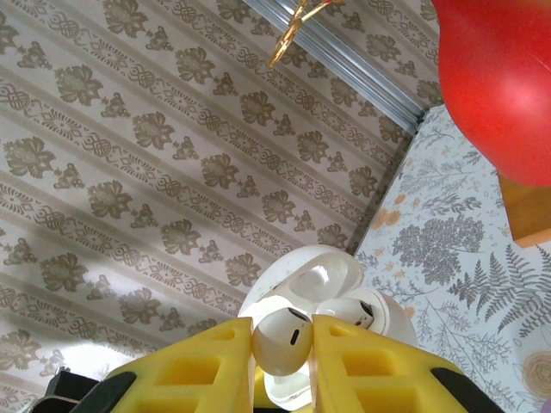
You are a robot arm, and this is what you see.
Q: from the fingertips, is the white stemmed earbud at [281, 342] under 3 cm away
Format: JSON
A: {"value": true}
